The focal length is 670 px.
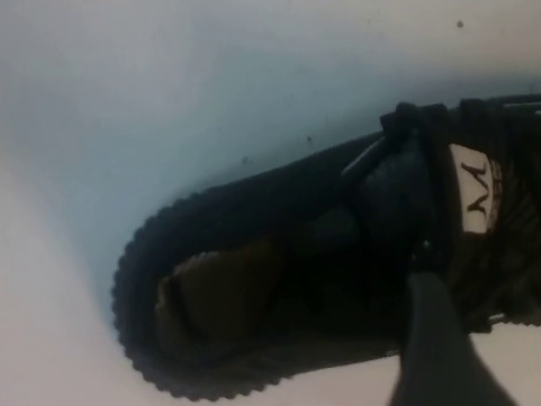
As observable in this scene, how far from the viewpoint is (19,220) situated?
296 millimetres

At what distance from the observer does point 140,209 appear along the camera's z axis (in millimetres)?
300

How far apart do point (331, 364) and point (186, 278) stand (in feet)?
0.228

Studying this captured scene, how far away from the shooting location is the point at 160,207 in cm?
30.1

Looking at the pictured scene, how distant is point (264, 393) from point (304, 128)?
0.119 metres

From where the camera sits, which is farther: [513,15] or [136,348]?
[513,15]

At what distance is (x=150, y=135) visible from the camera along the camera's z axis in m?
0.309

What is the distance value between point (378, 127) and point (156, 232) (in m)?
0.113

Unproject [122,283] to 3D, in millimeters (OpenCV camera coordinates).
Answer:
(-62, 34, 287)

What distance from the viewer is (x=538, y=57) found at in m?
0.331

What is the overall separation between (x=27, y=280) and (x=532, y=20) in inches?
10.53

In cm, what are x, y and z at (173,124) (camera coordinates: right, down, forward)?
(-4.4, -3.6, 31.1)

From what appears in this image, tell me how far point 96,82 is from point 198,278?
0.357 feet

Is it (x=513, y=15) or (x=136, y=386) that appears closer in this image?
(x=136, y=386)

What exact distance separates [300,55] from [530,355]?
0.564 feet

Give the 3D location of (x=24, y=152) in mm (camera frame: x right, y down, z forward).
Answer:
(-108, -22, 303)

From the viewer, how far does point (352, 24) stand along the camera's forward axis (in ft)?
1.080

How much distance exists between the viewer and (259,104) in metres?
0.316

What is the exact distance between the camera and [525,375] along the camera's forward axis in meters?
0.294

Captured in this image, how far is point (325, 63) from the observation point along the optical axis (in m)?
0.323
